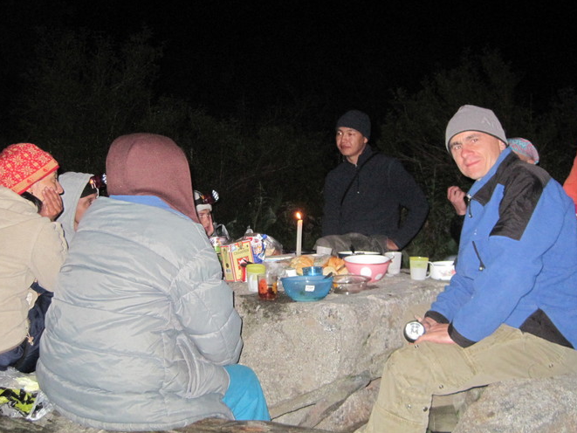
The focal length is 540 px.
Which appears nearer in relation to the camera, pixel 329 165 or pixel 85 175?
pixel 85 175

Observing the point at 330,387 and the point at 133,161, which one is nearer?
the point at 133,161

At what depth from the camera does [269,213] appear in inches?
295

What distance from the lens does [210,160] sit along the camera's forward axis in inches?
348

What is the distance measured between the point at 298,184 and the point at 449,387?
7.15m

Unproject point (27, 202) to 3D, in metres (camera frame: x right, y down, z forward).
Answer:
(-1.25, -0.07, 2.57)

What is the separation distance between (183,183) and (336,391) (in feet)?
4.64

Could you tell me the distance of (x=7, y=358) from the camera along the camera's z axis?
2555 millimetres

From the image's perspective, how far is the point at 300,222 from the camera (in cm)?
330

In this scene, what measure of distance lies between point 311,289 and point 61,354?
1.25 m

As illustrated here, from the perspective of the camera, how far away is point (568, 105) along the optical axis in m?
8.51

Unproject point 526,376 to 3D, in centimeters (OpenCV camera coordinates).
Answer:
(109, 73, 248)

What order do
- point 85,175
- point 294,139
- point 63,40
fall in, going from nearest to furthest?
point 85,175, point 63,40, point 294,139

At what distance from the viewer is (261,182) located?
9.15m

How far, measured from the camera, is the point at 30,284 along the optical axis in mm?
2584

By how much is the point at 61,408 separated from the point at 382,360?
170cm

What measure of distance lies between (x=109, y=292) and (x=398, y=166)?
9.65 ft

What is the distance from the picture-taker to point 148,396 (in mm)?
2023

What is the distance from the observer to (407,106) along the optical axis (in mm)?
8476

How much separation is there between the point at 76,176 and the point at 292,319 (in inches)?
73.4

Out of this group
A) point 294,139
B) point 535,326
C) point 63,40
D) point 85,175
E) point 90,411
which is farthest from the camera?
point 294,139

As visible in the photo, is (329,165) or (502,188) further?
(329,165)

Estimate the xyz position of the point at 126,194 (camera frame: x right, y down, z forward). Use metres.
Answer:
(-0.64, -0.09, 2.11)
